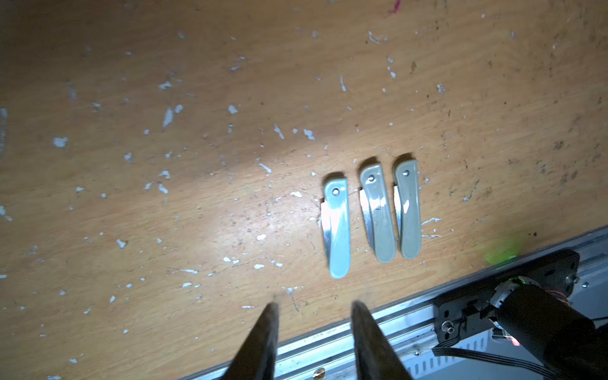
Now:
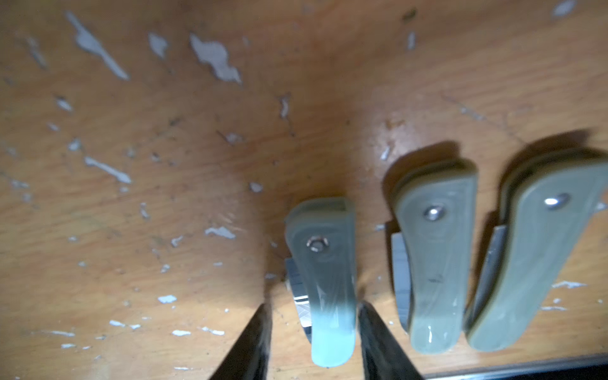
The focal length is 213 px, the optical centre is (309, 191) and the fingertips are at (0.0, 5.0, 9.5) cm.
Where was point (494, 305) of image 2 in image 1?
[404, 230]
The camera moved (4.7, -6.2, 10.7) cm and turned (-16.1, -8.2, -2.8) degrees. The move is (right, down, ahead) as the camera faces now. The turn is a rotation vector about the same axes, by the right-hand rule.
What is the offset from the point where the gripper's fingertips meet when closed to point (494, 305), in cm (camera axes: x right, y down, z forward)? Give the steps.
In image 1: (404, 230)
Lens distortion: small
Corrected for the turn = (404, 230) rotated by (16.1, 8.2, 2.8) degrees = (441, 176)
Disparity in y = 176 - 305 = -129 px
Pixels from centre = 176 - 191 = -15 px
Depth = (focal length × move down - pixels from centre × move ahead) / disparity = (213 × (-6.2) - (-15) × 10.7) / (-129) = (-1320.6 - (-160.5)) / (-129) = -1160.1 / (-129) = 9.0 cm
Right of the camera ≈ 7.8 cm
Down from the camera ≈ 4.5 cm
From the fingertips = (right, down, depth) - fingertips = (7.8, 4.5, 9.0) - (0.0, 5.0, 9.5) = (7.8, -0.5, -0.5) cm
Between the fingers? no
